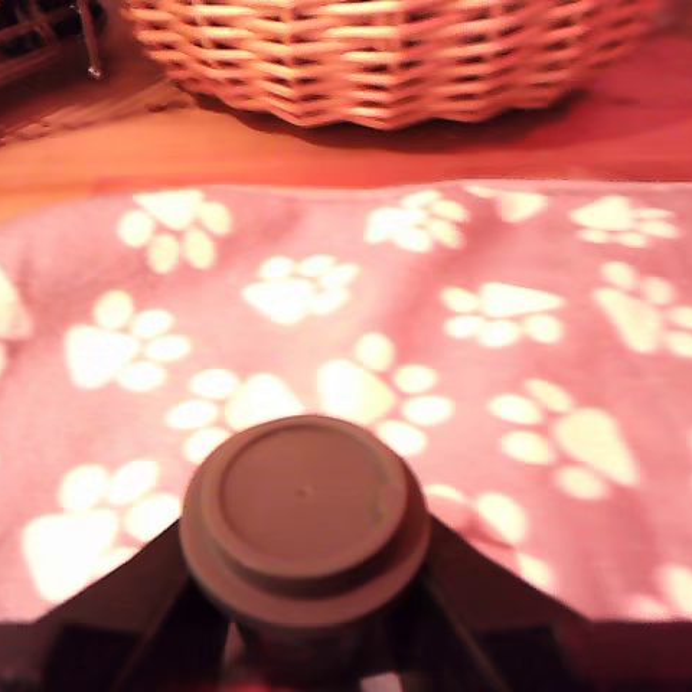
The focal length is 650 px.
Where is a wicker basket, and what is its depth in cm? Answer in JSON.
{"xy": [387, 59], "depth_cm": 21.8}
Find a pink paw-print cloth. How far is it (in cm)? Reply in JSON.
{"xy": [286, 309], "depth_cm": 18.1}
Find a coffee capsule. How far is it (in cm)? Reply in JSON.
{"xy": [300, 516], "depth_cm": 8.6}
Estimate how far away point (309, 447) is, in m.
0.094
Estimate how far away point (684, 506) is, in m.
0.136
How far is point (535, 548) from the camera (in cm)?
13.0
